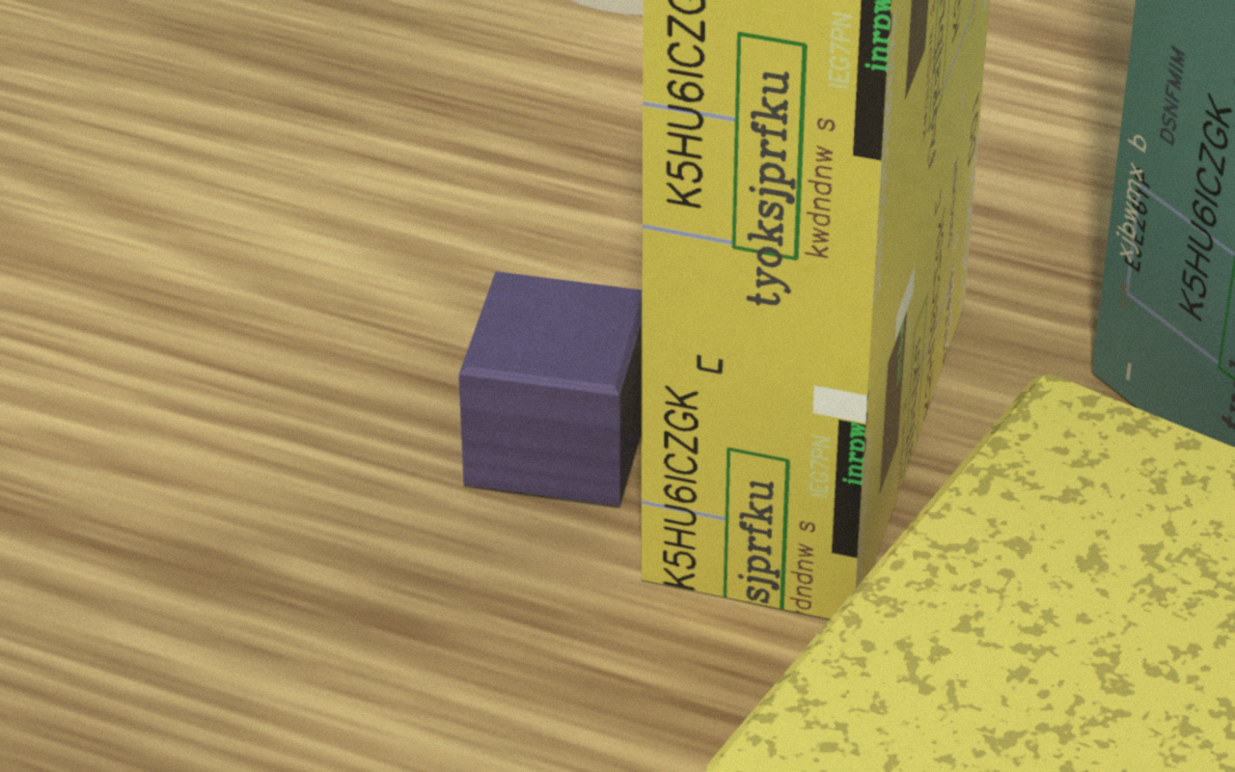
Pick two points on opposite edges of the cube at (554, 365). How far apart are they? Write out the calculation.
Physical span ≈ 3.7 cm
Edge pixels: (538, 494), (565, 280)
Span in the image = sqrt((565 - 538)^2 + (494 - 280)^2) = 216 px
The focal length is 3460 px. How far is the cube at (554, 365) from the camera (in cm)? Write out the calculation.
Distance = focal length * physical span / span in the image = 3460 * 3.7 / 216 = 59.3 cm
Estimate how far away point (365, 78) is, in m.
0.683
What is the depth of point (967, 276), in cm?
63.7
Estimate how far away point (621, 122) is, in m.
0.672
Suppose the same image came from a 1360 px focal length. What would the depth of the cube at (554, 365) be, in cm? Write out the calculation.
Distance = focal length * physical span / span in the image = 1360 * 3.7 / 216 = 23.3 cm
